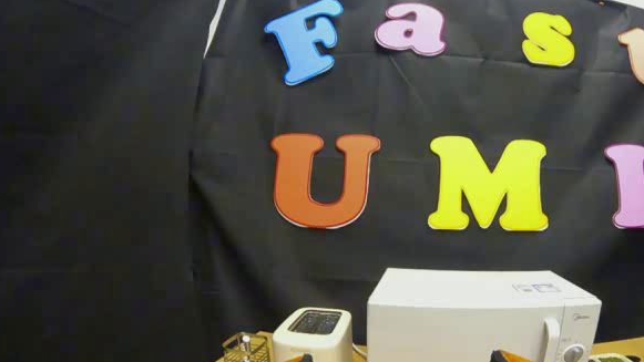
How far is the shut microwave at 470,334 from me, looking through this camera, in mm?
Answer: 463
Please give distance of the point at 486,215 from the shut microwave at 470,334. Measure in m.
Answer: 0.494
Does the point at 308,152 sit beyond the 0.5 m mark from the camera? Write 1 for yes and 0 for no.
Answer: 1
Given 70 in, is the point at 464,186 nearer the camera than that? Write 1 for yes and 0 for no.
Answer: 1
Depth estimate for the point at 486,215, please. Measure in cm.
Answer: 87.3
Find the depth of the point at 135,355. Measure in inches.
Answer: 29.4
